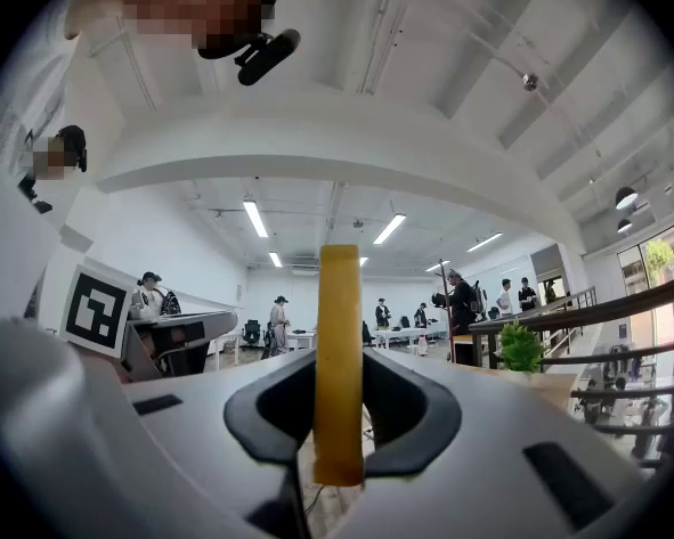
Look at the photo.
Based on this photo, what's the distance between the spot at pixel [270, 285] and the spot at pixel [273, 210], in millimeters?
3664 mm
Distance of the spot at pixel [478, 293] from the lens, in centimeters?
219.3 cm
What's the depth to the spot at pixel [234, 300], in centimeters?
555.4 cm
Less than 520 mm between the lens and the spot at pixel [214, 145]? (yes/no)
no
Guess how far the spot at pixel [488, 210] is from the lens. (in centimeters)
152.7 cm
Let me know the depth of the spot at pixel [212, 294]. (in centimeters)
430.9 cm
